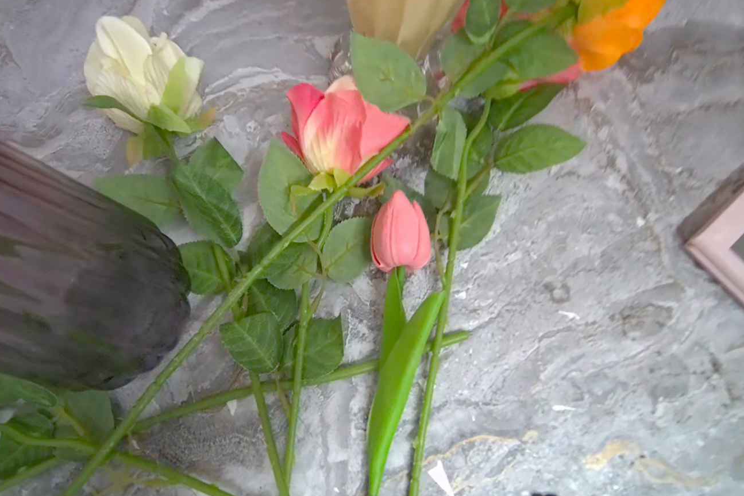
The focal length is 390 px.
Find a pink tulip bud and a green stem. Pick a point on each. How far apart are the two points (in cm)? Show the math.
Pink tulip bud: at (401, 230), depth ~ 22.1 cm
Green stem: at (462, 175), depth ~ 24.6 cm
Offset in the image plane ~ 5.7 cm
Depth offset = 24.6 - 22.1 = 2.5 cm
Distance = sqrt(offset in the image plane**2 + depth offset**2) = sqrt(5.7**2 + 2.5**2) = 6.2 cm
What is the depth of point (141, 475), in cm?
22.8
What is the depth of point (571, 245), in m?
0.253
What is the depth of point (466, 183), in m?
0.247
